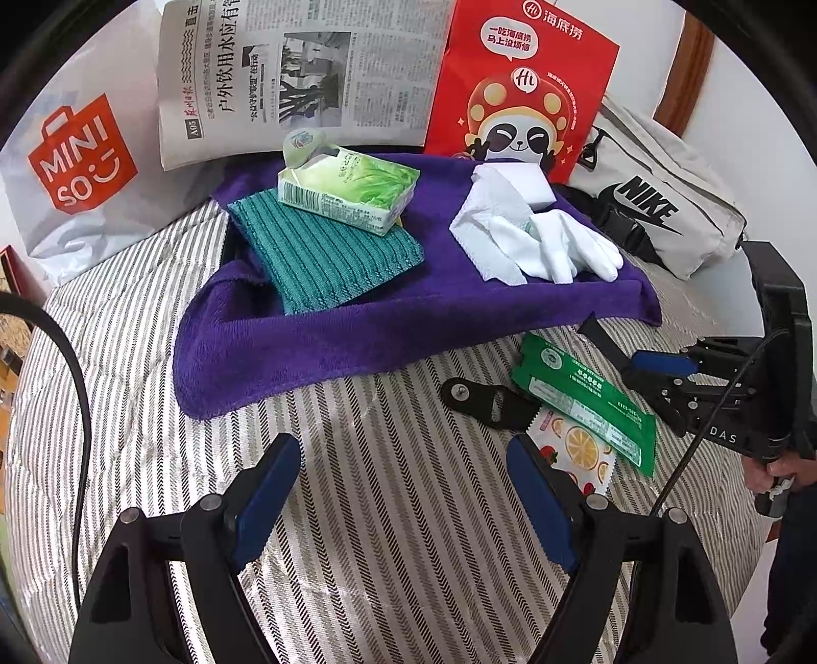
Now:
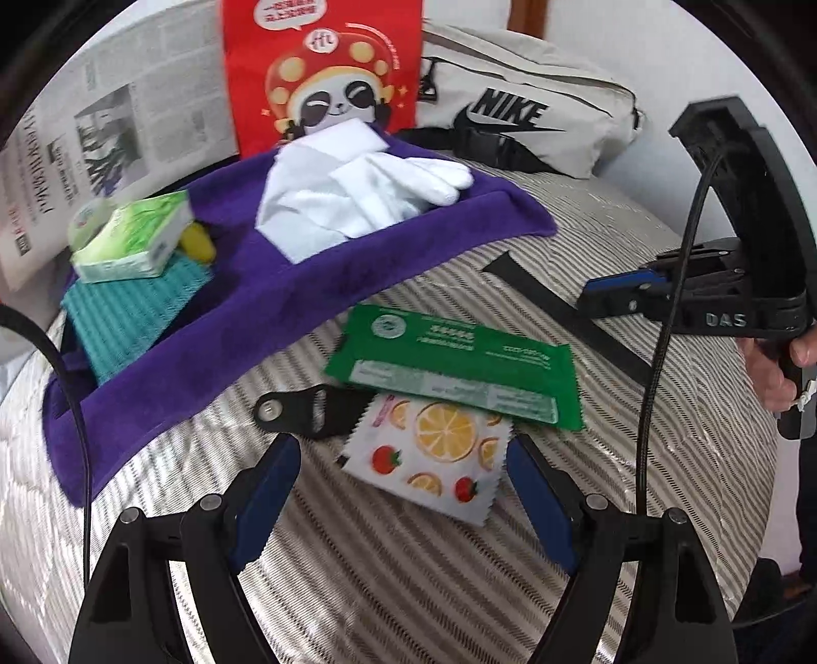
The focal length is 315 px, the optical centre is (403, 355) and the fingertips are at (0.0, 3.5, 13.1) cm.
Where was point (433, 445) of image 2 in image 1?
[575, 455]
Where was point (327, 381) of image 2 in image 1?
[505, 384]
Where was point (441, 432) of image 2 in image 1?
[580, 448]
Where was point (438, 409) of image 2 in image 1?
[579, 431]
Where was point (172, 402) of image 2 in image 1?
[368, 355]
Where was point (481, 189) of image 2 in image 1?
[627, 274]
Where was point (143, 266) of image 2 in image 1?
[375, 221]
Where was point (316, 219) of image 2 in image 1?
[501, 245]
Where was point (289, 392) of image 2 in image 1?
[475, 382]
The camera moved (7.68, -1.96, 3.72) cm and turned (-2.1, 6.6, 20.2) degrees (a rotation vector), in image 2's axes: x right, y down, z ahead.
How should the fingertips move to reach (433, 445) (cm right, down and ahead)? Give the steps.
In image 1: (575, 455)
Lens distortion: too large to triangulate
Depth ≈ 12.2 cm
Right of the camera = (x - centre x) * depth / focal length = (433 - 403) * 12.2 / 315 = 1.2 cm
Down from the camera = (y - centre y) * depth / focal length = (445 - 355) * 12.2 / 315 = 3.5 cm
Offset = (right, down, depth) - fingertips = (1.2, 3.5, 12.2) - (0.0, 3.5, 13.1) = (1.2, 0.0, -0.9) cm
Would the fingertips close on that exact spot? yes
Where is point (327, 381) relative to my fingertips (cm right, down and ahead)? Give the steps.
In image 1: (505, 384)
Lens distortion: small
Without the rotation = (505, 384) rotated by (2.1, -6.6, -20.2) degrees = (468, 342)
Disparity in x = 468 - 327 = 141 px
Pixels from centre = 468 - 403 = 65 px
Depth = (focal length * move right - pixels from centre * move ahead) / disparity = (315 * 7.68 - 65 * 3.72) / 141 = (2419.2 - 241.8) / 141 = 2177.4 / 141 = 15.4 cm
Right of the camera = (x - centre x) * depth / focal length = (327 - 403) * 15.4 / 315 = -3.7 cm
Down from the camera = (y - centre y) * depth / focal length = (381 - 355) * 15.4 / 315 = 1.3 cm
Offset = (right, down, depth) - fingertips = (-3.7, 1.3, 15.4) - (0.0, 3.5, 13.1) = (-3.7, -2.2, 2.3) cm
Would the fingertips close on that exact spot? no
